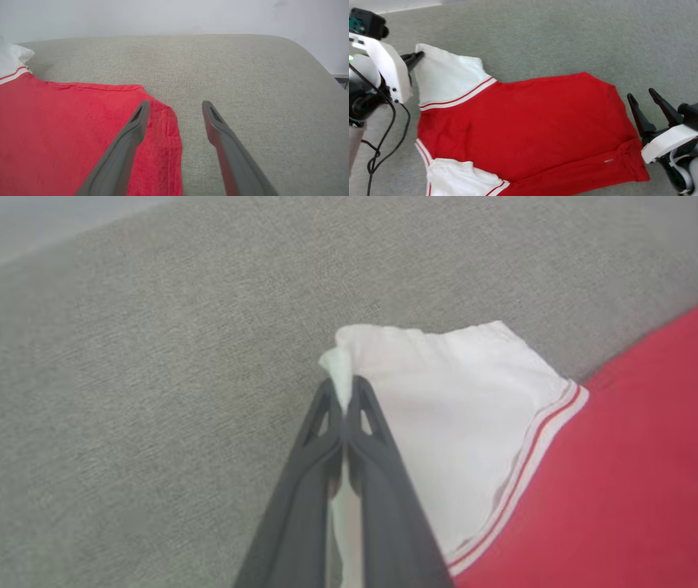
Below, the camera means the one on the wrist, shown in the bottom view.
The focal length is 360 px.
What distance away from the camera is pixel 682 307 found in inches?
9.67

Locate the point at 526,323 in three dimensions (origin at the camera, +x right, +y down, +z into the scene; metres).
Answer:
(0.115, -0.045, 0.229)

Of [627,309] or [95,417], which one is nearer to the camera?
[95,417]

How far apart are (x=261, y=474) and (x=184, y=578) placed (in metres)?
0.059

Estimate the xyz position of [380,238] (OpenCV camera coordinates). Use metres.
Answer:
(0.022, -0.105, 0.239)

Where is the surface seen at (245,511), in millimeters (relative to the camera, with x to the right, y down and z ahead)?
(-52, 60, 190)

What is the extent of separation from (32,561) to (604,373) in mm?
334

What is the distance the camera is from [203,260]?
228 millimetres

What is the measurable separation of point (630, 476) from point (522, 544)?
0.268 ft

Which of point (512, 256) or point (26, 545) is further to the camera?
point (512, 256)

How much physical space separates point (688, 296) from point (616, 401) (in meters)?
0.117

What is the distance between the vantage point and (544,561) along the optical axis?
0.646 feet

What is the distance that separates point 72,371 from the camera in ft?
0.666

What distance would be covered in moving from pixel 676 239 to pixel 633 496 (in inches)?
8.32

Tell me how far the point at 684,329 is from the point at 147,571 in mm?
362

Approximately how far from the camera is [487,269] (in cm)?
23.7

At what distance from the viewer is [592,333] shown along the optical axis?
0.762 ft

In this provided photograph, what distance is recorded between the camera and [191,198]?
9.68 inches

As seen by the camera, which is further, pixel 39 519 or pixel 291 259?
pixel 291 259

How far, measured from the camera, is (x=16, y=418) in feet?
0.638

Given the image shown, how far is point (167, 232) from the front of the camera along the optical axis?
235mm
